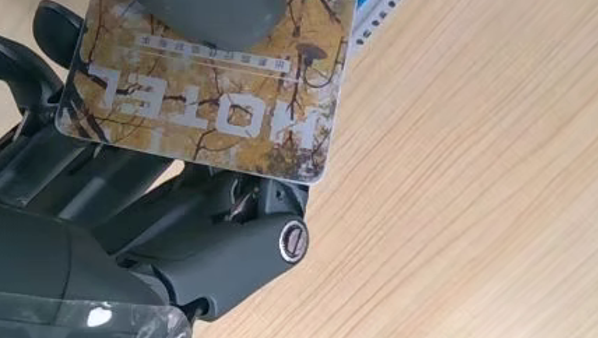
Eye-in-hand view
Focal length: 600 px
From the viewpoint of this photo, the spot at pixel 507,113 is 0.24 meters away.
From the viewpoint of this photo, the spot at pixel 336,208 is 0.25 meters away.
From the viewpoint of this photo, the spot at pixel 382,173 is 0.25 meters away.
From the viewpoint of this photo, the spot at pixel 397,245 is 0.27 meters away.
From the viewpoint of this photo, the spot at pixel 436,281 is 0.28 meters away.
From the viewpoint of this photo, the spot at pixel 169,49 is 0.12 meters away.
